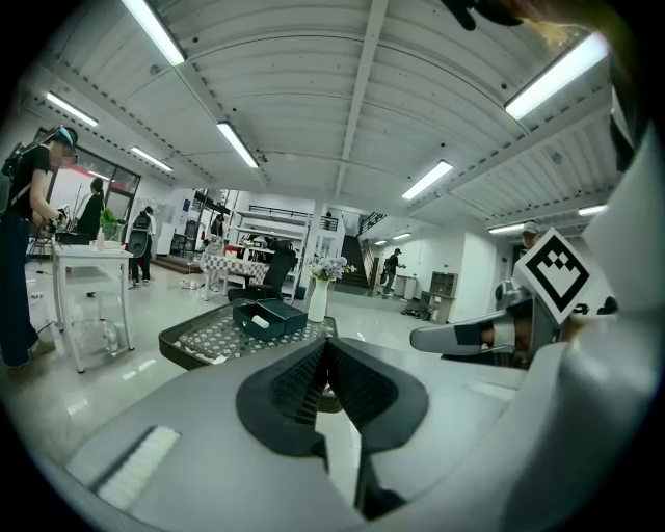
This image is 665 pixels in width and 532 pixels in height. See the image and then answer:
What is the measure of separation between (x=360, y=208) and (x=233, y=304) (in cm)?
389.0

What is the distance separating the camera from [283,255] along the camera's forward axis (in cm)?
182.0

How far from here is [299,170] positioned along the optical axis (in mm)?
3146

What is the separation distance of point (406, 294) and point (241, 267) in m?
4.71

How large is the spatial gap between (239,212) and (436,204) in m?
4.80

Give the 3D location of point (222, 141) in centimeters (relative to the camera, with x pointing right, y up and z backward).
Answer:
(-199.2, 229.1, -214.1)

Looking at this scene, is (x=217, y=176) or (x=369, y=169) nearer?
(x=369, y=169)

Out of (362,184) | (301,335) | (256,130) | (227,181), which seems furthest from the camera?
(227,181)

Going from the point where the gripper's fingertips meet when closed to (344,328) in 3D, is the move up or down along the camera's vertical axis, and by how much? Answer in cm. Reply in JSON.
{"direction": "down", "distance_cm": 101.1}

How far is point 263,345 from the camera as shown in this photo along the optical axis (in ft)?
1.69

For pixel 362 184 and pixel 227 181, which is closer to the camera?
pixel 362 184

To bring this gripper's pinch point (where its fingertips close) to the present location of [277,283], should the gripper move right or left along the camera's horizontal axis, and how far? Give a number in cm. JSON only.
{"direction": "left", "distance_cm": 56.3}

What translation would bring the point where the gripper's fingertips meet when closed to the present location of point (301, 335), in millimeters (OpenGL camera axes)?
(-133, -269, -556)

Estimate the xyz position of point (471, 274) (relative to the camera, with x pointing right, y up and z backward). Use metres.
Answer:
(3.591, -0.276, -3.170)

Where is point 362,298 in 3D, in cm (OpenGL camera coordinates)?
(89.1, -95.2, -416.7)

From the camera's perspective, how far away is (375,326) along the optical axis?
2782 millimetres

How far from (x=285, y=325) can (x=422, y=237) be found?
5495 mm

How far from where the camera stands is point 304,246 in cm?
395.1

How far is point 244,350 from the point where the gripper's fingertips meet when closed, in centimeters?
51.5

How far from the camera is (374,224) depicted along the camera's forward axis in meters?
4.97

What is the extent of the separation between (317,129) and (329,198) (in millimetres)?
2116

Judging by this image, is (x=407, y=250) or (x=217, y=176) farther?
(x=407, y=250)

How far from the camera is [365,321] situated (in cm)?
299.4

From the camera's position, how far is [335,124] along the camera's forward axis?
5.675 feet

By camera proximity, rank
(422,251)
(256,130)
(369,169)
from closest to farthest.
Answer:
(256,130), (369,169), (422,251)

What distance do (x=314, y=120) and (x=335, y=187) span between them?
2.01 m

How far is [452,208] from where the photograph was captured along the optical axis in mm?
3134
